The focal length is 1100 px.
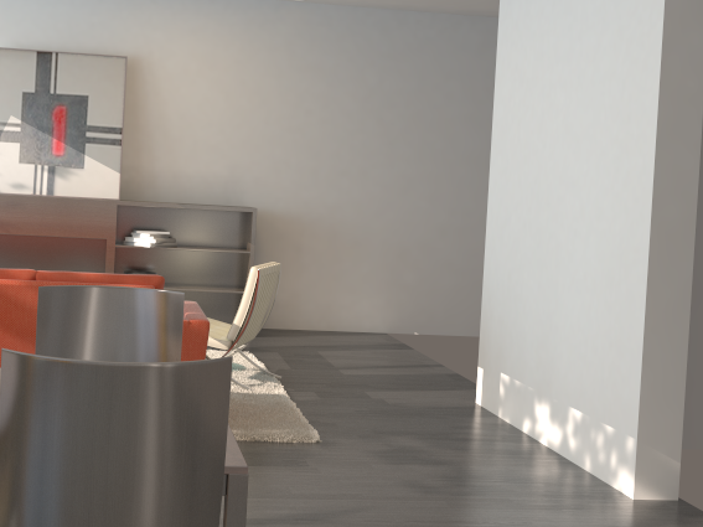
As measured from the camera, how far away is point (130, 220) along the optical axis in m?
10.1

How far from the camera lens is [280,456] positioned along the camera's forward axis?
18.1 feet

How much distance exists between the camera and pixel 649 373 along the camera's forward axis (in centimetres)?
517

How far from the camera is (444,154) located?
10.8 m

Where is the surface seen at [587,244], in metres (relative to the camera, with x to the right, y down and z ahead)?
(1.21, -0.10, 5.78)

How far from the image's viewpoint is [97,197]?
32.2ft

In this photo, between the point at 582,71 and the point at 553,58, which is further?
the point at 553,58

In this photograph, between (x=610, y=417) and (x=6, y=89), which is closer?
(x=610, y=417)

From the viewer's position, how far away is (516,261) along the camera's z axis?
6.76 m

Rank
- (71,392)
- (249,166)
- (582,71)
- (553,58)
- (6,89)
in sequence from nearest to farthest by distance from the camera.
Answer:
(71,392), (582,71), (553,58), (6,89), (249,166)

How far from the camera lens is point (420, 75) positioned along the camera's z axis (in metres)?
10.7

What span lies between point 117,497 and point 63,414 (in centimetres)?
20

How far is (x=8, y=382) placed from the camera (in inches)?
86.1

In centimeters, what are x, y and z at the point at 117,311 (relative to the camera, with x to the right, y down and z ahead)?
(-79, 16, 366)

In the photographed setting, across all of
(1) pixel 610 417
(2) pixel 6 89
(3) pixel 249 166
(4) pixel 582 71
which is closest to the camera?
(1) pixel 610 417

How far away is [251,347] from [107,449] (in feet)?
23.3

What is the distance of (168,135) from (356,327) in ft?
8.54

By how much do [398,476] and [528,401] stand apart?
1450 millimetres

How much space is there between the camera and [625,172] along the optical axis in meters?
5.38

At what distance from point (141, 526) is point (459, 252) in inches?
349

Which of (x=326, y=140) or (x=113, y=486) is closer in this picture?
(x=113, y=486)

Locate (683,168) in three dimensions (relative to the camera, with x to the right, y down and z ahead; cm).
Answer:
(151, -44, 513)

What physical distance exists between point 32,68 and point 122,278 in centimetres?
492
